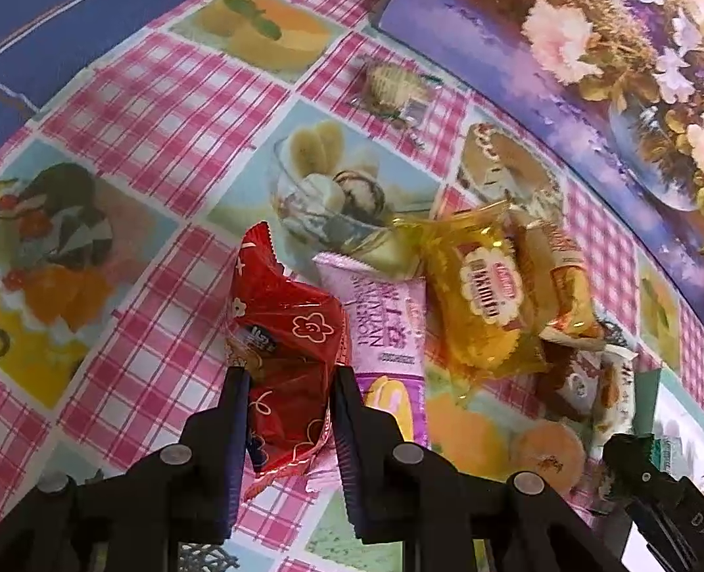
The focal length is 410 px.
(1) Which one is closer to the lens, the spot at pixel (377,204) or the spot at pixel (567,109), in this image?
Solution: The spot at pixel (377,204).
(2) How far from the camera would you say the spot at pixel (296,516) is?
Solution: 0.167 meters.
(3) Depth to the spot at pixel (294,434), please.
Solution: 0.114 meters.
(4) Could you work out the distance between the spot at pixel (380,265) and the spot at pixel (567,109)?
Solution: 0.270 meters.
